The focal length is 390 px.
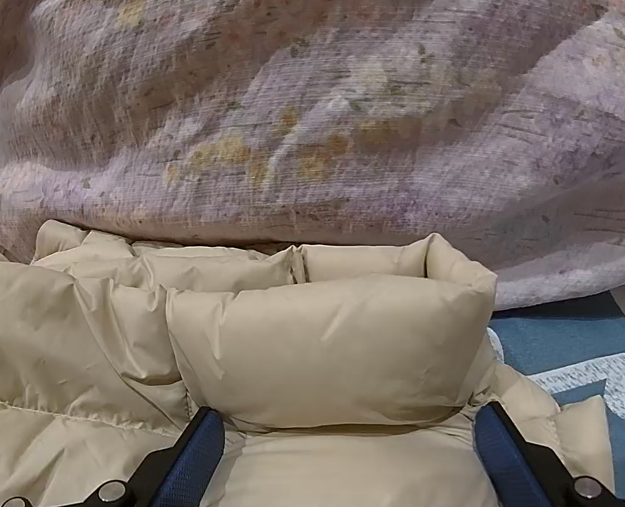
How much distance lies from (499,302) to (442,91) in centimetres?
8.8

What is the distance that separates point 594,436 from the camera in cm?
8.9

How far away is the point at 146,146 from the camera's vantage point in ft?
0.43

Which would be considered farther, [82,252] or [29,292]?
[82,252]

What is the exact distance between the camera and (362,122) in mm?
116

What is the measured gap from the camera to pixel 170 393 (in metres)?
0.11

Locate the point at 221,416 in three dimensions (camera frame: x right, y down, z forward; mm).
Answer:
(-28, 47, 105)

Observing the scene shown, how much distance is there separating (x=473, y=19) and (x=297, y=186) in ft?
0.26

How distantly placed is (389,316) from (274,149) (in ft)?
0.23

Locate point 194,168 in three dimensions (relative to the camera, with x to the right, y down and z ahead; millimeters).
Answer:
(-42, -31, 131)

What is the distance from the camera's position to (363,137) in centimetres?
11.9

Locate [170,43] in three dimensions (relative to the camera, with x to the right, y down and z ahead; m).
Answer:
(-0.048, -0.070, 0.108)

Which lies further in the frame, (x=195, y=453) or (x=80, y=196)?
(x=80, y=196)

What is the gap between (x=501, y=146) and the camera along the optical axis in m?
0.11

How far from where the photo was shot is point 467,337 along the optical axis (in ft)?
0.29

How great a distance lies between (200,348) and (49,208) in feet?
0.37

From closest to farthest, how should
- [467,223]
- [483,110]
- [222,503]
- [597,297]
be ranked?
[222,503] < [483,110] < [467,223] < [597,297]

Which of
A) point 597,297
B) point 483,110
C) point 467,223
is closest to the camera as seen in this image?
point 483,110

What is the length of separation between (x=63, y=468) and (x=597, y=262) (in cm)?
21.3

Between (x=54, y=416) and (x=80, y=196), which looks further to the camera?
(x=80, y=196)

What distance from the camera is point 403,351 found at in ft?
0.29

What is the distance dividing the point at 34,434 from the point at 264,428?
8.4cm

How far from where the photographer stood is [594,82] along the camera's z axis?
0.294 ft
